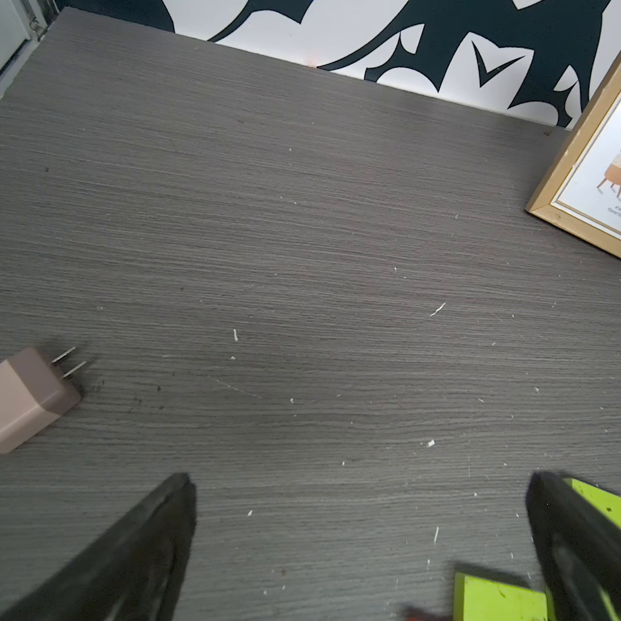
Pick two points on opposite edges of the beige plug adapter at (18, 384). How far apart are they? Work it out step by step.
Real size ≈ 4.5 cm
Opposite edges: (2, 361), (46, 426)
Size in pixels = √((46 - 2)² + (426 - 361)²) = 78 px
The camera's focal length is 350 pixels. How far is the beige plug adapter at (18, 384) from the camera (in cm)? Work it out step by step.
Distance = focal length · real size / size in pixels = 350 · 4.5 / 78 = 20.2 cm
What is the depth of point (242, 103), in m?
0.41
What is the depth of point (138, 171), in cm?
33.1
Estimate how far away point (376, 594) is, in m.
0.22
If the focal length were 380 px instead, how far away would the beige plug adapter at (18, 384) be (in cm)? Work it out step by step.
Distance = focal length · real size / size in pixels = 380 · 4.5 / 78 = 21.9 cm
